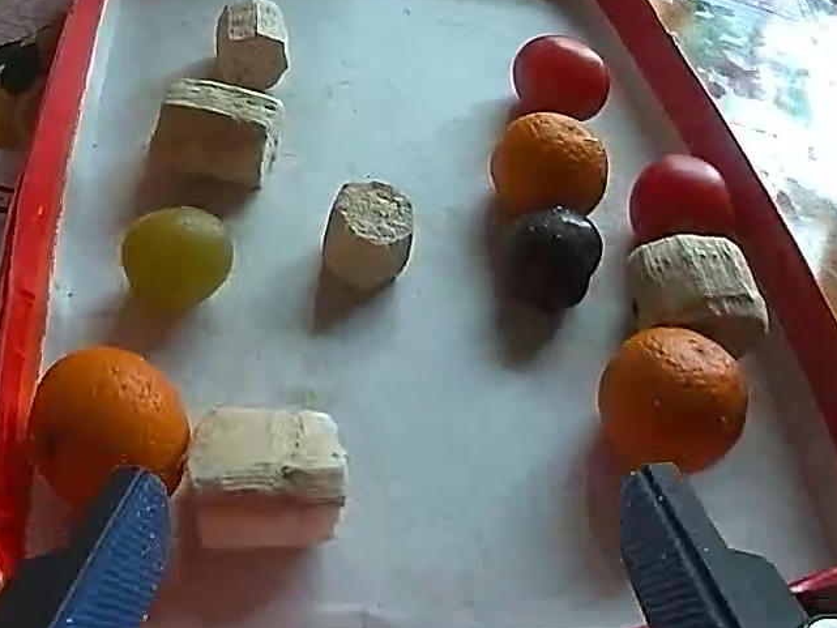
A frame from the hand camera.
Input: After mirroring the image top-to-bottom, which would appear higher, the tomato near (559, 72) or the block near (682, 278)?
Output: the block
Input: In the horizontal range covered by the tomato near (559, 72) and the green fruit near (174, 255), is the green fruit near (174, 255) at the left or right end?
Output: left
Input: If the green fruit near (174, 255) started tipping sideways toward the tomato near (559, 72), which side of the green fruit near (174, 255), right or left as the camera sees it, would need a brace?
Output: right
